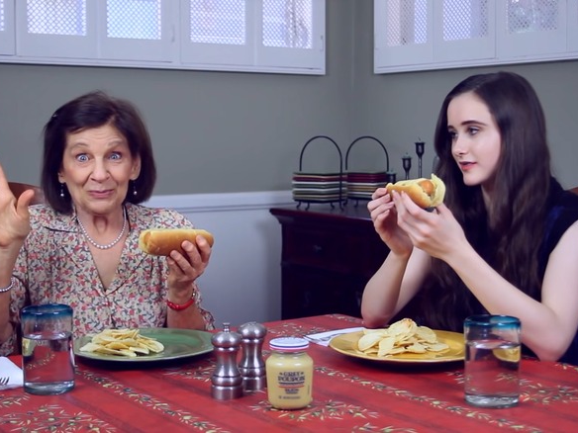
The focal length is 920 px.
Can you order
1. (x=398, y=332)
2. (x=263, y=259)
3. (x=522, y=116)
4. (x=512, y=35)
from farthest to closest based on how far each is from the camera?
(x=263, y=259) → (x=512, y=35) → (x=522, y=116) → (x=398, y=332)

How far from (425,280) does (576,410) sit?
2.59 ft

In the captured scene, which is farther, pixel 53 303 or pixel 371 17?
pixel 371 17

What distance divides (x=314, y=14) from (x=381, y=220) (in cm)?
232

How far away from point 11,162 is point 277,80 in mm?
1201

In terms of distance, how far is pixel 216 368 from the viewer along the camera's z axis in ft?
4.65

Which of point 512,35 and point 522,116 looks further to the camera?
point 512,35

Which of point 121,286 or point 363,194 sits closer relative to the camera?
point 121,286

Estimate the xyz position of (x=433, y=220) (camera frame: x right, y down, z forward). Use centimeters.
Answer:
(27, 1, 171)

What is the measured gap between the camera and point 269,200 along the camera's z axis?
156 inches

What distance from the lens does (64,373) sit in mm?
1431

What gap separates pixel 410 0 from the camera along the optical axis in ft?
12.5

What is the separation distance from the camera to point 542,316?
167 centimetres

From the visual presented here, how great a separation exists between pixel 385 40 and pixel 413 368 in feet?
8.52

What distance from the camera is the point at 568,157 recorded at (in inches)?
127

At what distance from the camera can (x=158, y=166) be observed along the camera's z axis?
366 centimetres

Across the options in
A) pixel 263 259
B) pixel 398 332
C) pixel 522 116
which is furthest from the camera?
pixel 263 259

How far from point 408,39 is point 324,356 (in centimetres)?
241

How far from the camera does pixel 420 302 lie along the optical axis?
3.03m

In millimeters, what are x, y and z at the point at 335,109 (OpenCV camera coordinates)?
(207, -483, 4147)

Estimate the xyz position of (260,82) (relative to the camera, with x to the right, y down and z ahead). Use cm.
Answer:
(-12, -57, 391)

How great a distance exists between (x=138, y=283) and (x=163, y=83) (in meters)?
1.69

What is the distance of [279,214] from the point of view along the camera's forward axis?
3.75 metres
